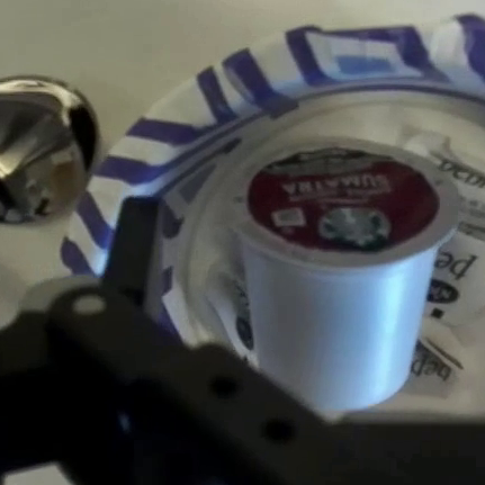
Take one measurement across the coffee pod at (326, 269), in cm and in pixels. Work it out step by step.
Actual size ≈ 4.2 cm
Endpoints: (238, 241), (425, 301)
Size in the image = sqrt((425 - 238)^2 + (301 - 241)^2) = 196 px
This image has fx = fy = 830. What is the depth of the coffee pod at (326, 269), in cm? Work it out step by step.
Distance from the camera = focal length * actual size / size in the image = 830 * 4.2 / 196 = 17.8 cm
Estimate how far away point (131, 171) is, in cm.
16.7
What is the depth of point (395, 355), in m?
0.18
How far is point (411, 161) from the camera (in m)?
0.19
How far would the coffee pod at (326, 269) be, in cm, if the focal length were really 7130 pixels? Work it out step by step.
Distance from the camera = focal length * actual size / size in the image = 7130 * 4.2 / 196 = 152.8 cm
